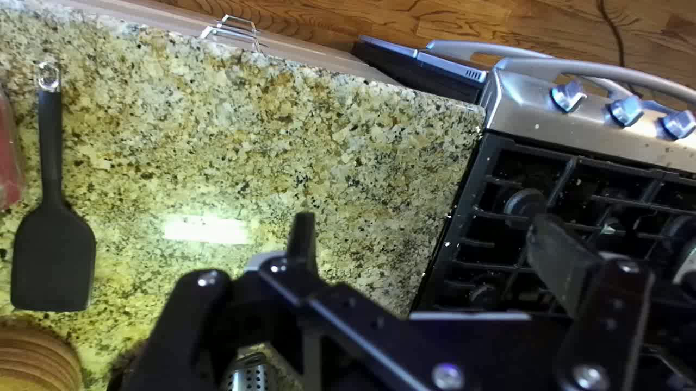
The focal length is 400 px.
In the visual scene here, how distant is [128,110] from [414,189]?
421 millimetres

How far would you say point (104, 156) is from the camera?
0.519 metres

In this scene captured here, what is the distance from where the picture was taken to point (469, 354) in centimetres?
8.5

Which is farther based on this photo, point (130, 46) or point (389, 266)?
point (389, 266)

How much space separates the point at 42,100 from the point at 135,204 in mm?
164

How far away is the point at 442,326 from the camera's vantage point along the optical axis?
0.096 metres

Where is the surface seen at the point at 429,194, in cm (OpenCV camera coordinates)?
(13.0, -0.3, 65.6)

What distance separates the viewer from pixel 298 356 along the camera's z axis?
4.23 inches

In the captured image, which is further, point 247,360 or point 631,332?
point 247,360

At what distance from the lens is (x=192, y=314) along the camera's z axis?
0.093m

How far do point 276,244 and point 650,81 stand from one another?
0.682 m

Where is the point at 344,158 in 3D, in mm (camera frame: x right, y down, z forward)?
(-9, -57, 598)

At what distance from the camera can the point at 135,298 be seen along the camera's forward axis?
627mm

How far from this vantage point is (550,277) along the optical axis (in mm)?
146

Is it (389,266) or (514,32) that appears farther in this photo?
(514,32)

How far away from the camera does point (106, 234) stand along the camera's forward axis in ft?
1.860

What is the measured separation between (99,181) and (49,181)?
54 millimetres

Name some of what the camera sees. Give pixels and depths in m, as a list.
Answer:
- stove (598, 178): 0.704 m
- countertop (327, 163): 0.595 m
- spatula (52, 260): 0.555 m
